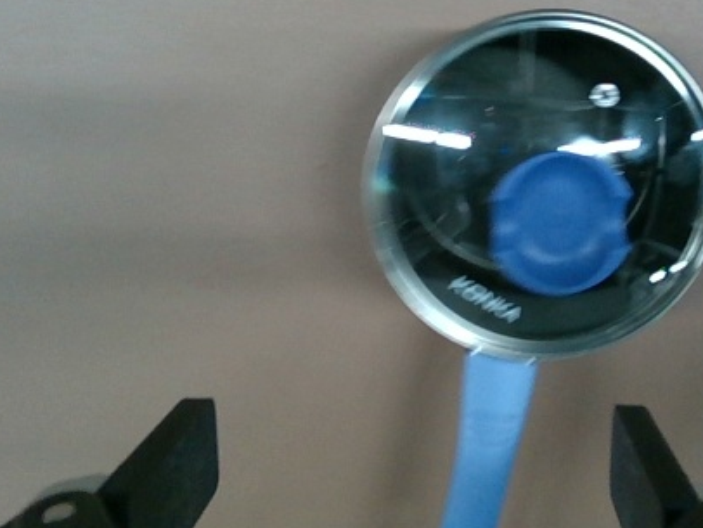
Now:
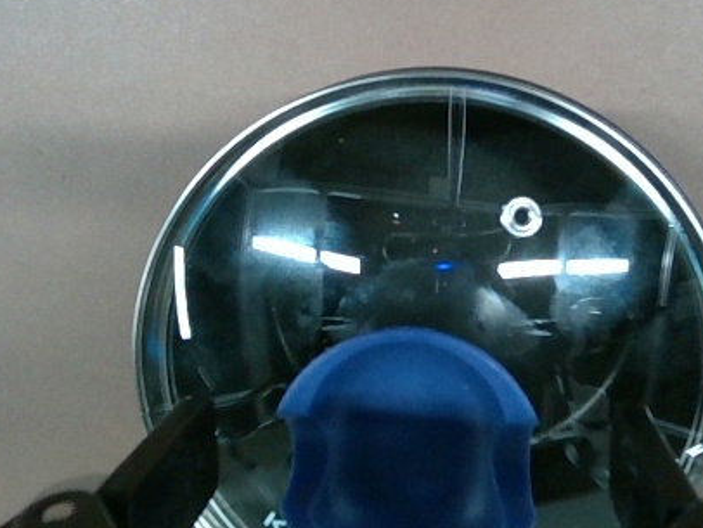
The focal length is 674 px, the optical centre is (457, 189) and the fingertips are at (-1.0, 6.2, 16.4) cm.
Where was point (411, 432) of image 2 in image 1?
[563, 206]
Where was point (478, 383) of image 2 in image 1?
[598, 178]
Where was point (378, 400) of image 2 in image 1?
[547, 189]
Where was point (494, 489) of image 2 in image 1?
[603, 235]
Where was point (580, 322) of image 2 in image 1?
[637, 156]
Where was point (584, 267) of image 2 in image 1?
[638, 125]
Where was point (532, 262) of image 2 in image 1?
[607, 124]
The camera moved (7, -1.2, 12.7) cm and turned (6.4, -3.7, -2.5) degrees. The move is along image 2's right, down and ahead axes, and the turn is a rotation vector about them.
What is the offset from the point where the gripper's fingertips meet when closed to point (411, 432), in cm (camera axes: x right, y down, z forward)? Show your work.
In image 1: (563, 206)
Lens distortion: small
Without the rotation = (563, 206) rotated by (-6.4, 3.7, 2.5) degrees = (607, 288)
Parallax in x = 607 − 411 = 196 px
Pixels from centre = 607 − 457 = 150 px
Depth = (focal length × move right − pixels from centre × move ahead) / parallax = (674 × 7 − 150 × 12.7) / 196 = (4718 − 1905) / 196 = 2813 / 196 = 14.4 cm
Right of the camera = (x − centre x) × depth / focal length = (411 − 457) × 14.4 / 674 = -1.0 cm
Down from the camera = (y − centre y) × depth / focal length = (432 − 189) × 14.4 / 674 = 5.2 cm
Offset = (right, down, depth) − fingertips = (-1.0, 5.2, 14.4) − (-1.0, 6.2, 16.4) = (0.0, -1.0, -2.0) cm
Would closing now pinch that exact spot? maybe
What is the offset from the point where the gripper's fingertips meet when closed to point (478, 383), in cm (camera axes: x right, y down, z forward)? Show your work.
In image 1: (598, 178)
Lens distortion: small
Without the rotation = (598, 178) rotated by (-6.4, 3.7, 2.5) degrees = (644, 261)
Parallax in x = 644 − 478 = 166 px
Pixels from centre = 644 − 457 = 187 px
Depth = (focal length × move right − pixels from centre × move ahead) / parallax = (674 × 7 − 187 × 12.7) / 166 = (4718 − 2374.9) / 166 = 2343.1 / 166 = 14.1 cm
Right of the camera = (x − centre x) × depth / focal length = (478 − 457) × 14.1 / 674 = 0.4 cm
Down from the camera = (y − centre y) × depth / focal length = (383 − 189) × 14.1 / 674 = 4.1 cm
Offset = (right, down, depth) − fingertips = (0.4, 4.1, 14.1) − (-1.0, 6.2, 16.4) = (1.4, -2.1, -2.3) cm
Would closing now pinch that exact spot? no
